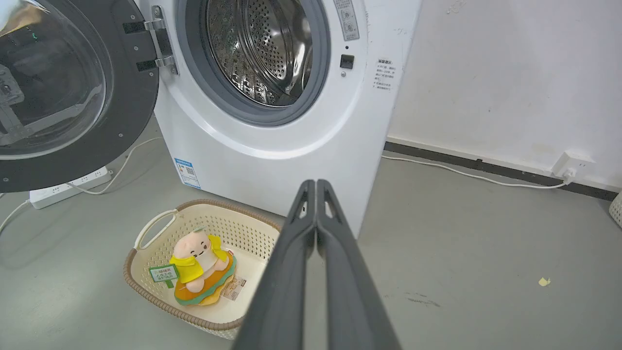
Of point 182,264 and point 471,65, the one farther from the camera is point 471,65.
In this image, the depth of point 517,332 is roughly 20 in.
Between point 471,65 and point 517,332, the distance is 30 in.
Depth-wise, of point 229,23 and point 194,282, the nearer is point 194,282.
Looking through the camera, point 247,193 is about 28 in away.
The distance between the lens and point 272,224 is 21 in.
